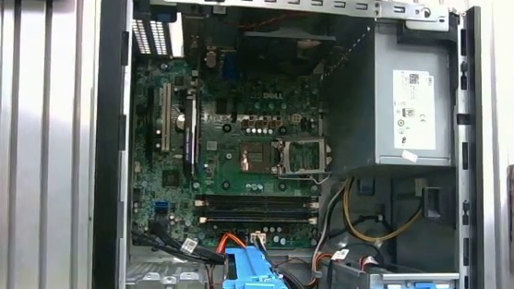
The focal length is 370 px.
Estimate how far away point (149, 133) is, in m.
0.467
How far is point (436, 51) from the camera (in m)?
0.362
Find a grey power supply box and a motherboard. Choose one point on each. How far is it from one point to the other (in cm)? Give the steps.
Grey power supply box: at (389, 120), depth ≈ 35.4 cm
Motherboard: at (231, 159), depth ≈ 47.9 cm
Difference in the image plane ≈ 15.6 cm
Depth difference = 47.9 − 35.4 = 12.5 cm
Distance = √(difference in the image plane² + depth difference²) = √(15.6² + 12.5²) = 20.0 cm
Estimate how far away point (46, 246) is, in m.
0.471
